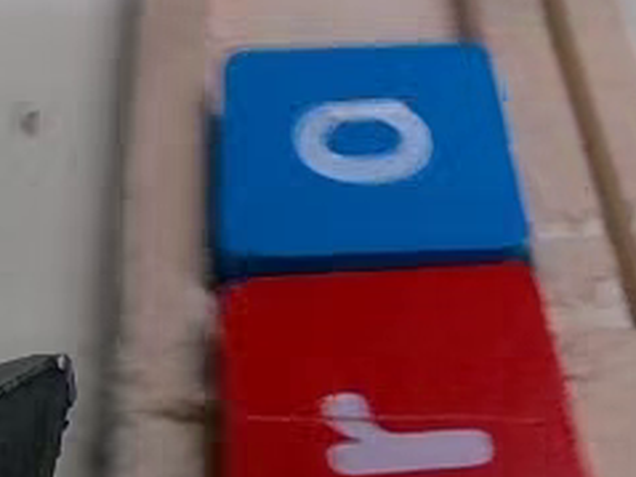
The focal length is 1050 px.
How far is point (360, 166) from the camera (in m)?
0.108
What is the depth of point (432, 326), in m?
0.097
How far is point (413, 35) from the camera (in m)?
0.134
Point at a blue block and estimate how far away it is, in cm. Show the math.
Pixel: (360, 155)
Edge pixels: (218, 166), (507, 146)
Size in pixels = √((507 - 218)² + (166 - 146)²) = 290 px
Actual size ≈ 3.0 cm
Depth = focal length · actual size / size in pixels = 1050 · 3.0 / 290 = 10.9 cm
